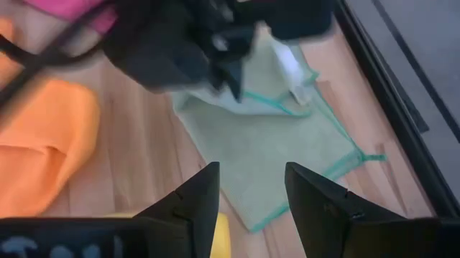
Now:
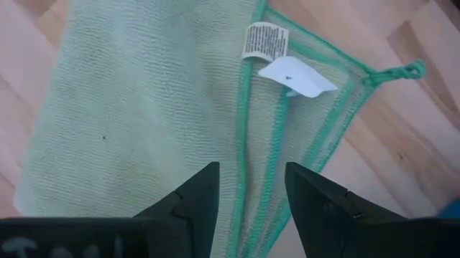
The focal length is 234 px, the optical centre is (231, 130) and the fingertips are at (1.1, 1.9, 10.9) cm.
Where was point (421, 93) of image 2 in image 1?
[383, 172]
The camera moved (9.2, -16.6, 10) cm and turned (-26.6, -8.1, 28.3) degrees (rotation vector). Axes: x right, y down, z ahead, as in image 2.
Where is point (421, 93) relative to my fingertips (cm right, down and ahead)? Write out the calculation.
Same point in image 1: (383, 172)
Lens distortion: small
With the camera's turn undone = (383, 172) rotated by (26.6, 8.1, -28.3) degrees = (428, -44)
Shift in y = -44 - 93 = -137 px
Pixels from centre = -44 - 130 = -174 px
Depth = (focal length × move down - pixels from centre × move ahead) / shift = (234 × (-16.6) - (-174) × 10) / (-137) = (-3884.4 - (-1740)) / (-137) = -2144.4 / (-137) = 15.7 cm
Right of the camera ≈ 13.0 cm
Down from the camera ≈ -2.5 cm
From the fingertips = (right, down, depth) - fingertips = (13.0, -2.5, 15.7) - (1.1, 1.9, 10.9) = (11.9, -4.4, 4.8) cm
Would the fingertips close on that exact spot? no
